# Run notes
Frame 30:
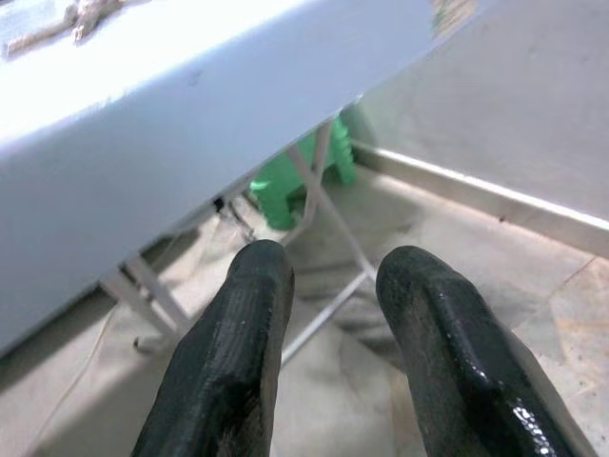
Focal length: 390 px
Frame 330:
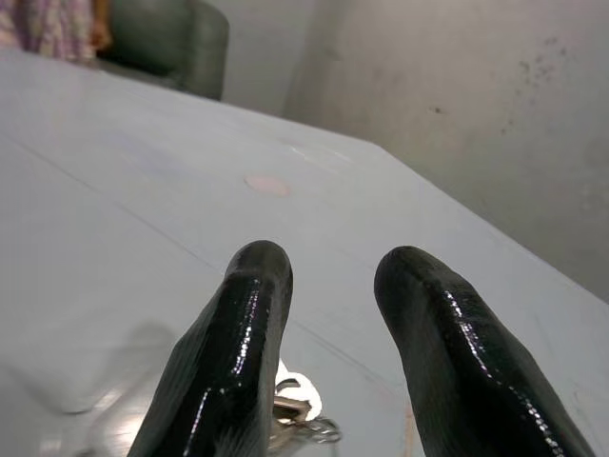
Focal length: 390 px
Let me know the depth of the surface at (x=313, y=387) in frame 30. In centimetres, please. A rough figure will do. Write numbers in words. eighty centimetres
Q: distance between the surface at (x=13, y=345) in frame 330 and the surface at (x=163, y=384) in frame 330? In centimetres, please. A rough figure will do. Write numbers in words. thirteen centimetres
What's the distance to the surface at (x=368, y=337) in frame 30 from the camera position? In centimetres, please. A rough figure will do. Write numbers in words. eighty-four centimetres
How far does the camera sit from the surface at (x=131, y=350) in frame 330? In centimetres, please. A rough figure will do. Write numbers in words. seventeen centimetres
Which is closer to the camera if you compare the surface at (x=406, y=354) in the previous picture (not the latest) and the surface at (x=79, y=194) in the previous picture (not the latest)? the surface at (x=406, y=354) in the previous picture (not the latest)
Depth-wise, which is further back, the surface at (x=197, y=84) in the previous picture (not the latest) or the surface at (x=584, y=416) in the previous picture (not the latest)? the surface at (x=584, y=416) in the previous picture (not the latest)
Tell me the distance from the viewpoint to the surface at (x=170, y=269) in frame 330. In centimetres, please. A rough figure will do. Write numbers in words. twenty-three centimetres
